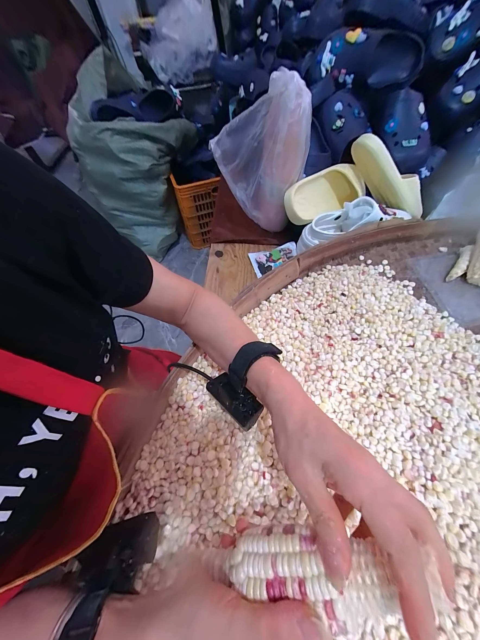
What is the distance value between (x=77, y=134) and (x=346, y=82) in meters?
1.028

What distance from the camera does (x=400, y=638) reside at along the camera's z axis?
194mm

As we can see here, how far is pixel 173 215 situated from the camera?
46.48 inches

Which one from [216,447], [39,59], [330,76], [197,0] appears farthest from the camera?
[39,59]

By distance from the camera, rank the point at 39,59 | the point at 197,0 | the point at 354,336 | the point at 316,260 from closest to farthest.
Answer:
1. the point at 354,336
2. the point at 316,260
3. the point at 197,0
4. the point at 39,59

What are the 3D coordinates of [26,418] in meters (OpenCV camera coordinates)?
(-0.162, 0.075, 0.161)

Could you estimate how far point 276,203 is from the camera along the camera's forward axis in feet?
1.539

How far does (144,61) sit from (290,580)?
7.248 ft

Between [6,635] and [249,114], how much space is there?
25.93 inches

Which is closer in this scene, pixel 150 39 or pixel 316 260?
pixel 316 260

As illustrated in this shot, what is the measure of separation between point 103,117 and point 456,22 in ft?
3.764

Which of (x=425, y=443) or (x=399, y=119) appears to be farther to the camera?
(x=399, y=119)

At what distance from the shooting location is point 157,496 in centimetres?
26.4

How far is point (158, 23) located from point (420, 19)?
1463mm

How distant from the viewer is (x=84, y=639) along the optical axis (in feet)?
0.495

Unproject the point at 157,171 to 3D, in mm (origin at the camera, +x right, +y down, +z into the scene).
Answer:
(-383, -687, 982)

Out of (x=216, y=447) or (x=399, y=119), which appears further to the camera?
(x=399, y=119)

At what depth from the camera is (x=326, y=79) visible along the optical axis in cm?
54.9

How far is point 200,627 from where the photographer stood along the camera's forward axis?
0.133m

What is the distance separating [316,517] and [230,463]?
0.475 ft

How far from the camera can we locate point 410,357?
0.335m

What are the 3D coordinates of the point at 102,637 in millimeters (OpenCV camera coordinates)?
(-97, 224, 150)

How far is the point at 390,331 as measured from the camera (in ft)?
1.164
